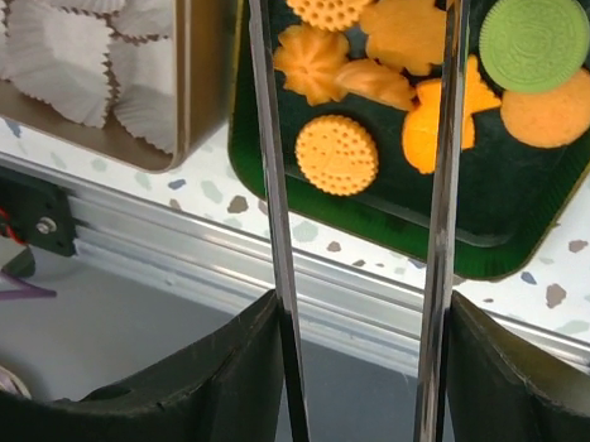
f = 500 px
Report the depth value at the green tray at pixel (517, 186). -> 27.0 cm
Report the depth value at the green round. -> 20.8 cm
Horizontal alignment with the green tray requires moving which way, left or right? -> right
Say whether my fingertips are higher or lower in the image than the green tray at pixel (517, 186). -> lower
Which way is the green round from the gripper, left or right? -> right
